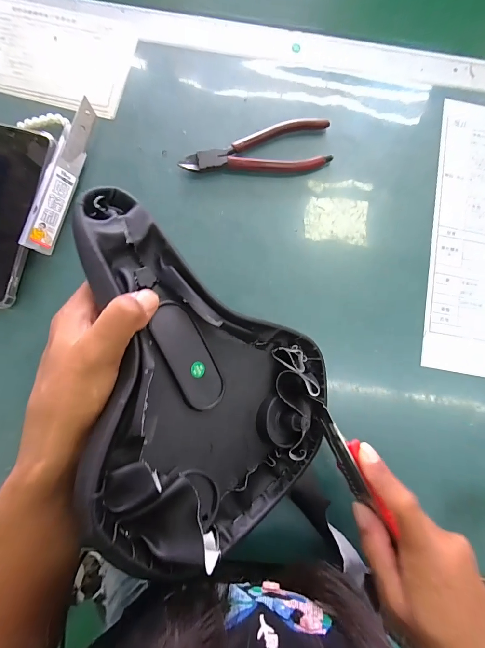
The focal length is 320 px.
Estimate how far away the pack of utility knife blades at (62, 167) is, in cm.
30.1
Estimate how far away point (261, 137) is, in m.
0.319
